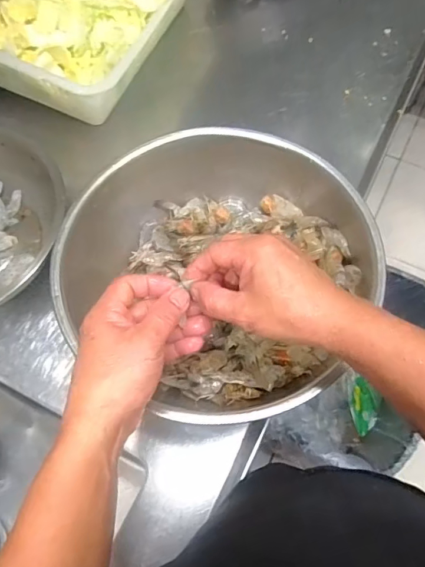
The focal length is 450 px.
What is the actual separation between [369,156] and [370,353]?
1.348 feet

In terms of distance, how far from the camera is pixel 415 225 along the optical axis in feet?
4.80

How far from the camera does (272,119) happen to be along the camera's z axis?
0.69 meters

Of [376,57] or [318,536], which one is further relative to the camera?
[376,57]

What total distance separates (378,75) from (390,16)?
0.14m

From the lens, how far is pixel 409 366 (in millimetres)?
306

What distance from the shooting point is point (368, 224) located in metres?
0.47

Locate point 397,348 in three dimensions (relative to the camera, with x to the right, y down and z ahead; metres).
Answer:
(0.127, 0.044, 0.310)

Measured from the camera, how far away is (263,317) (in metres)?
0.33

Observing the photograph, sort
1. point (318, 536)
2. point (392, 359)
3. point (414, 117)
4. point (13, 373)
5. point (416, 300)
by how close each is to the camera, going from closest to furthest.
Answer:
point (318, 536) → point (392, 359) → point (13, 373) → point (416, 300) → point (414, 117)

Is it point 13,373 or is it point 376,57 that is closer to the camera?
point 13,373

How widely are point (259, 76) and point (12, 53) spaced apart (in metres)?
0.37

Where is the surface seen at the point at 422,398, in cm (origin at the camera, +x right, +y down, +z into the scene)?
(14.2, 7.8, 30.5)

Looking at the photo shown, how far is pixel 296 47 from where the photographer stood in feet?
2.44

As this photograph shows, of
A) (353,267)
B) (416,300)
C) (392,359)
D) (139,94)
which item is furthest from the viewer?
(416,300)

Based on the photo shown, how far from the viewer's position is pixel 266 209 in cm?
57.0

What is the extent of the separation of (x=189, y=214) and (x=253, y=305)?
26.3cm

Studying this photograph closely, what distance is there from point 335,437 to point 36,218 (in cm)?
84.3

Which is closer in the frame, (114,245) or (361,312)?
(361,312)

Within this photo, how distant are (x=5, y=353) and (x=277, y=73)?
1.897ft

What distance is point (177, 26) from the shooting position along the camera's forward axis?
30.46 inches

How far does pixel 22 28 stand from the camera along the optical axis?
0.61m

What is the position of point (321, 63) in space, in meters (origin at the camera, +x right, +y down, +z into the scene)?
(0.177, -0.357, 0.727)
